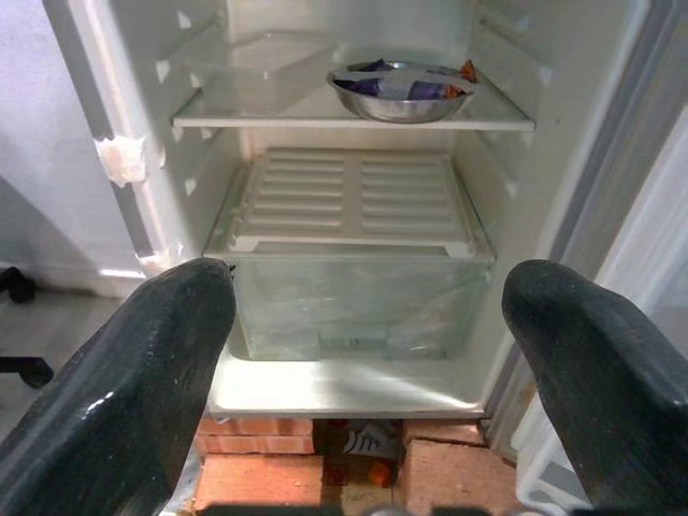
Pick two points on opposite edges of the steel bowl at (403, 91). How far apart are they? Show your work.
Actual size ≈ 14.0 cm
Endpoints: (334, 90), (475, 93)
Size in pixels = √((475 - 334)² + (93 - 90)²) = 141 px
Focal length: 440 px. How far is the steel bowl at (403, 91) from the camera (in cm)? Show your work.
Depth = focal length · actual size / size in pixels = 440 · 14.0 / 141 = 43.7 cm
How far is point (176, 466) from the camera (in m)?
0.075
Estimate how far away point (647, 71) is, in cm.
31.1
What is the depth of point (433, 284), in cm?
59.5
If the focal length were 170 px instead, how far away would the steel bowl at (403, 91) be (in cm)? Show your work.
Depth = focal length · actual size / size in pixels = 170 · 14.0 / 141 = 16.9 cm
